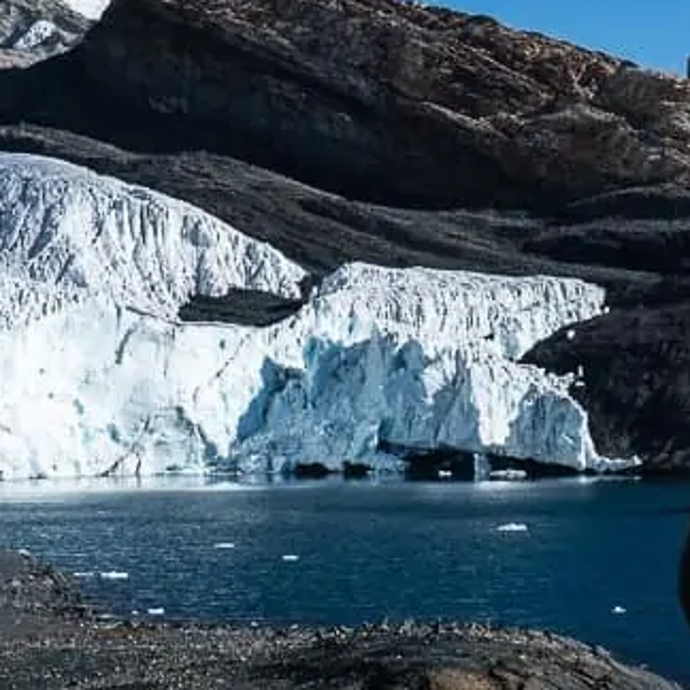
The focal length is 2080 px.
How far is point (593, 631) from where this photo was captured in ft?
94.0

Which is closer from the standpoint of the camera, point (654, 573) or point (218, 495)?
point (654, 573)

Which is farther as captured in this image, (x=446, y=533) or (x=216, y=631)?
(x=446, y=533)

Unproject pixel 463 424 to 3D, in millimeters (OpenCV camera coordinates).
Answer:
(4173, 2821, 73582)

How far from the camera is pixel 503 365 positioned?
7526 centimetres

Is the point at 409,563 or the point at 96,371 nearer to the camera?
the point at 409,563

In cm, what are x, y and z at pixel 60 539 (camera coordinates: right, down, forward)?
(-606, 417, 4490)

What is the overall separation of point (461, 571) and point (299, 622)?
9301 millimetres

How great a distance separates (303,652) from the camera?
21.3 meters

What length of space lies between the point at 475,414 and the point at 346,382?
494 centimetres

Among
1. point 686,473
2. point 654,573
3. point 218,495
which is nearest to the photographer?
point 654,573

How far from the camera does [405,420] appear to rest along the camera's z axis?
7416 centimetres

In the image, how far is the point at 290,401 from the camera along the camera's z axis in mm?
74145

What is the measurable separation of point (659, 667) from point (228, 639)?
509 cm

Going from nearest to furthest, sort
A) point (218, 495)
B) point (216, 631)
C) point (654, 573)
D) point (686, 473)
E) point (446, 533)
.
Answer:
point (216, 631) < point (654, 573) < point (446, 533) < point (218, 495) < point (686, 473)

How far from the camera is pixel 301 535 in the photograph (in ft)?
157

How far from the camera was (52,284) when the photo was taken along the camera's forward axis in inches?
3015

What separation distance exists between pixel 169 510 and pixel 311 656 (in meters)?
35.6

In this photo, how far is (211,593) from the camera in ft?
112

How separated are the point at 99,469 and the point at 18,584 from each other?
1460 inches

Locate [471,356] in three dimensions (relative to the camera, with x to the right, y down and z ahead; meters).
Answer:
(4.56, 0.42, 75.10)

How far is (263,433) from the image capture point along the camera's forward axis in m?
74.0

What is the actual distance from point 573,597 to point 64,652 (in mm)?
13346
